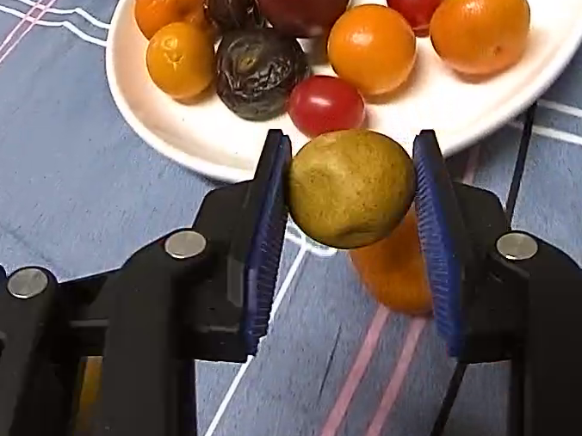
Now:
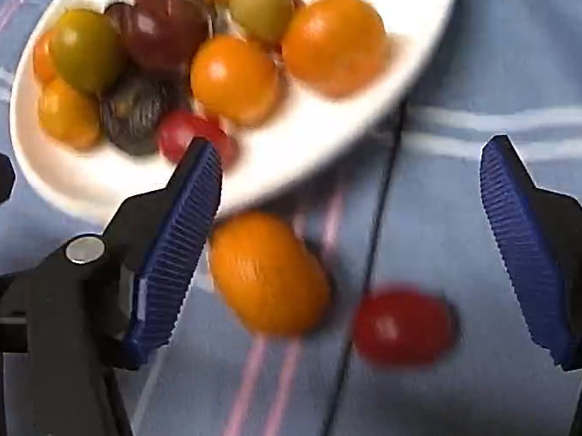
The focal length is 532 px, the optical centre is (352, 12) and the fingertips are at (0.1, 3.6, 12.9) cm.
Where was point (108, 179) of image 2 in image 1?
[215, 136]
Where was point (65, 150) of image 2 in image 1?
[171, 101]
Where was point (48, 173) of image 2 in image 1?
[153, 121]
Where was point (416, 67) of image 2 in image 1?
[562, 60]
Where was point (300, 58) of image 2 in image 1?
[449, 35]
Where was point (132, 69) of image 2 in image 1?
[257, 25]
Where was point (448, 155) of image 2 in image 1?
[577, 150]
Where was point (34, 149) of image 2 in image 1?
[138, 94]
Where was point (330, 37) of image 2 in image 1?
[487, 17]
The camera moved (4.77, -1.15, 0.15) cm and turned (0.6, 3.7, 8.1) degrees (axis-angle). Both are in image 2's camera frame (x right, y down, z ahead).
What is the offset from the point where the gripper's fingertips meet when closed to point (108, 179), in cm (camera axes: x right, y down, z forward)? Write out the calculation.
In image 1: (215, 136)
Lens distortion: too large to triangulate
Depth ≈ 22.6 cm
Right of the camera ≈ -11.7 cm
Down from the camera ≈ 8.0 cm
From the fingertips = (right, down, depth) - fingertips = (-11.7, 8.0, 22.6) - (0.1, 3.6, 12.9) = (-11.8, 4.4, 9.7) cm
Between the fingers? no
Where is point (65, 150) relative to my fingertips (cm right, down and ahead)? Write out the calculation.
In image 1: (171, 101)
Lens distortion: too large to triangulate
Depth ≈ 23.8 cm
Right of the camera ≈ -14.8 cm
Down from the camera ≈ 7.2 cm
From the fingertips = (right, down, depth) - fingertips = (-14.8, 7.2, 23.8) - (0.1, 3.6, 12.9) = (-14.9, 3.6, 10.9) cm
Between the fingers? no
